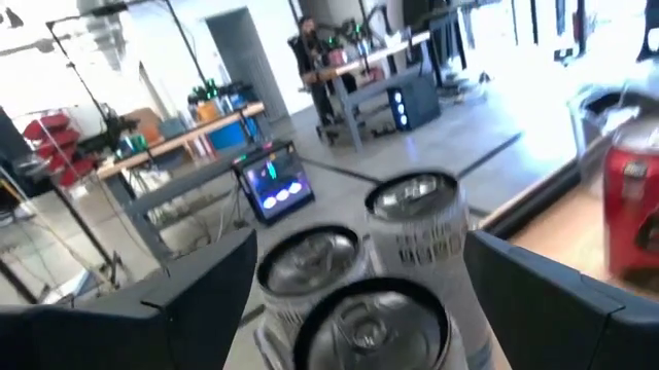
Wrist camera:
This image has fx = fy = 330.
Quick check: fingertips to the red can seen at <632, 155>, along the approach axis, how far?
12.1 centimetres
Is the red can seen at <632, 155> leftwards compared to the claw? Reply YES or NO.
NO
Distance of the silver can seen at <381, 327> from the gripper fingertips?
2.9 centimetres
